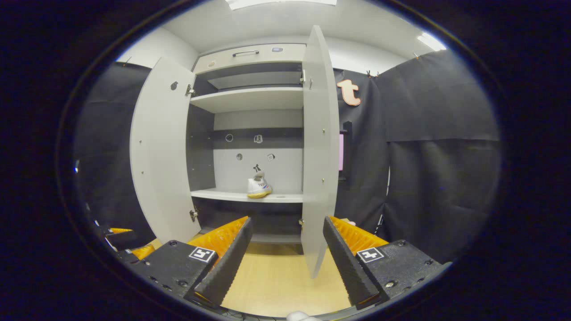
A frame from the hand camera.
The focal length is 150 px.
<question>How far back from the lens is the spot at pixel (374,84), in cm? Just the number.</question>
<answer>94.2</answer>
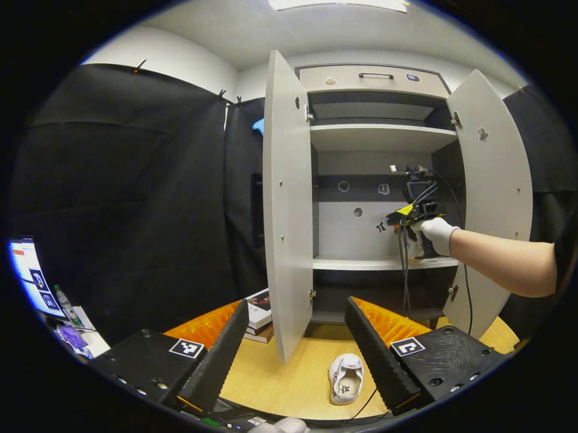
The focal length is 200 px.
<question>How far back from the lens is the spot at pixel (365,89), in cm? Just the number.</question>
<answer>40.9</answer>
